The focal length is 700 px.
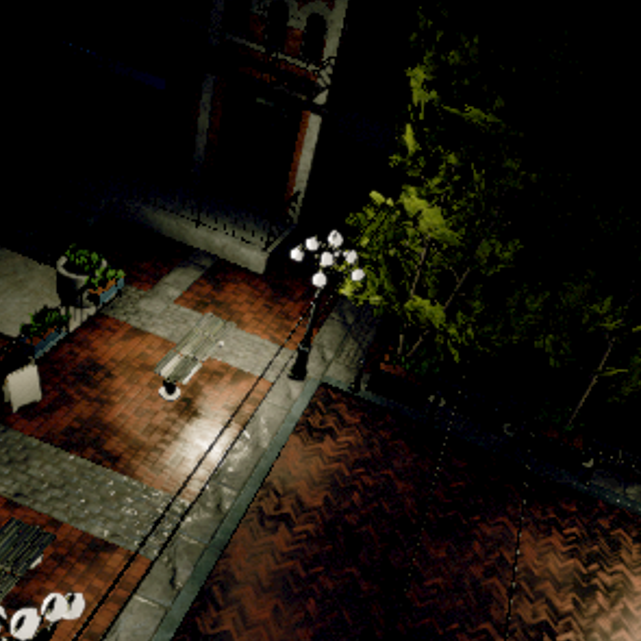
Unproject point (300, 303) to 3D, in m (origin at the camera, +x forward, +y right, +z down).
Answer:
(17.91, -0.43, -0.44)

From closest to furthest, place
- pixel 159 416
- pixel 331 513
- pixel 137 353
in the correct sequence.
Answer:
1. pixel 331 513
2. pixel 159 416
3. pixel 137 353

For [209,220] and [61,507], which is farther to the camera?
[209,220]

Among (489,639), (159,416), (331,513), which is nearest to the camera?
(489,639)

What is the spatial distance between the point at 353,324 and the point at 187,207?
18.7 feet

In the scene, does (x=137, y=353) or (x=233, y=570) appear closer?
(x=233, y=570)

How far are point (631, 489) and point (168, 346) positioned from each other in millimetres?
10754

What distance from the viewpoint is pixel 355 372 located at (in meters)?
16.1

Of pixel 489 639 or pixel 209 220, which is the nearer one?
pixel 489 639

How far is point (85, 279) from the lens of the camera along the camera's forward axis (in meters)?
14.9

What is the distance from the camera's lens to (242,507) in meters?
12.4

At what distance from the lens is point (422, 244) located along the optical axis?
1442cm

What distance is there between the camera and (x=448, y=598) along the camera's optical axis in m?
11.9

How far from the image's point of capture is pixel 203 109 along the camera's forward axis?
63.2 feet

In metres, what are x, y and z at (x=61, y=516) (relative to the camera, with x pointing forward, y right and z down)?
(11.54, -4.13, 3.17)

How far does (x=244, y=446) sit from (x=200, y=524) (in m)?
2.02

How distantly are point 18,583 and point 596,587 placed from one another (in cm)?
1003

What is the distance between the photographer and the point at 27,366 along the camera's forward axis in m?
13.8

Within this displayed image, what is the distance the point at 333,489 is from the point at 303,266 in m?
7.72

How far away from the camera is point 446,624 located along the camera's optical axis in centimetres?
1146

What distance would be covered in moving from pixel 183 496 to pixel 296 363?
4.07 m

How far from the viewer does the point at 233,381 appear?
15022 mm

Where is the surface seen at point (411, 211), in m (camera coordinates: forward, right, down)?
(12.59, 1.70, -1.97)
